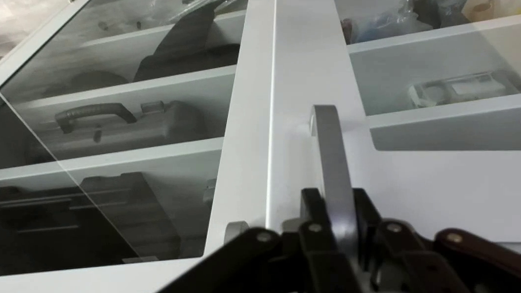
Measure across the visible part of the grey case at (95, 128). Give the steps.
Real span ≈ 30.9 cm
Edge pixels: (39, 137), (201, 114)
Span in pixels = sqrt((201 - 39)^2 + (137 - 114)^2) = 164 px
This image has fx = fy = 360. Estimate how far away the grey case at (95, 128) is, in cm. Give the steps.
Depth = focal length * real span / span in pixels = 360 * 30.9 / 164 = 67.8 cm
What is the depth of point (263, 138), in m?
0.390
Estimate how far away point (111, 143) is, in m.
0.642
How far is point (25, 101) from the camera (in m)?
0.720
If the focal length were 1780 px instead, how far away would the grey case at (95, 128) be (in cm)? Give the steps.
Depth = focal length * real span / span in pixels = 1780 * 30.9 / 164 = 335.4 cm
